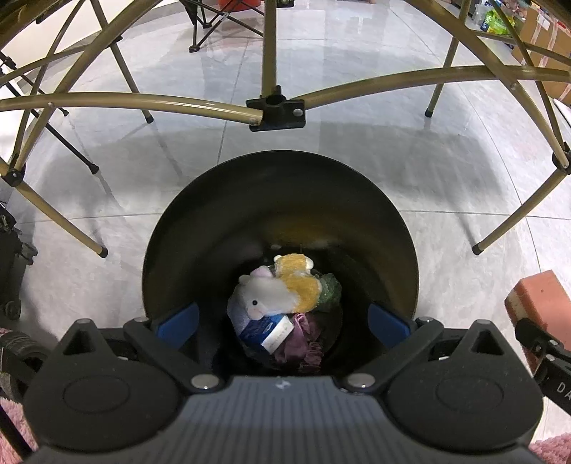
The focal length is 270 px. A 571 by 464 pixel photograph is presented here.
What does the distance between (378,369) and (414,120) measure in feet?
2.481

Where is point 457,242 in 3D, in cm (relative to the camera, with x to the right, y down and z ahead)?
(36.8, 0.8, 48.2)

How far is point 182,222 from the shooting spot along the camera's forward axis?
233mm

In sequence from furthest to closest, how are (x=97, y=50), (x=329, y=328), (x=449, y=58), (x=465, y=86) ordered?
(x=465, y=86) → (x=449, y=58) → (x=329, y=328) → (x=97, y=50)

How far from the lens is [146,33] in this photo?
1.069m

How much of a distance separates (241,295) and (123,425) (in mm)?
324

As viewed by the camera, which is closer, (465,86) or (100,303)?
(100,303)

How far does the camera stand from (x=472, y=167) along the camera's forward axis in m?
0.562

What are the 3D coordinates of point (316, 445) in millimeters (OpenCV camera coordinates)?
(6, 39, 39)

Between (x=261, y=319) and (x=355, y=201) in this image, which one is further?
(x=261, y=319)

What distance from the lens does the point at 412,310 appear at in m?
0.173

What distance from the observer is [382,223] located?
225 millimetres

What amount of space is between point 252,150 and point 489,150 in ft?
2.276

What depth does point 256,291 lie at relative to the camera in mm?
355

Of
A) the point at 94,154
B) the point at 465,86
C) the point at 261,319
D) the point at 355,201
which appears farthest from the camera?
the point at 465,86

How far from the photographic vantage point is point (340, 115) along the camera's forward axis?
636mm

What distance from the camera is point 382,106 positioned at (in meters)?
0.652

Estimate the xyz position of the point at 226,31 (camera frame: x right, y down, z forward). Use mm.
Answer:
(-267, -945, 925)

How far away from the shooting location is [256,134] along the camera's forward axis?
2.024 ft

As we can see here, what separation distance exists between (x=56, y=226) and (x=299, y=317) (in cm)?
70.3

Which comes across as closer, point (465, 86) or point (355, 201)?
point (355, 201)

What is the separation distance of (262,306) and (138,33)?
1818mm

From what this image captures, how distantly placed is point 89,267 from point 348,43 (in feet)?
3.787
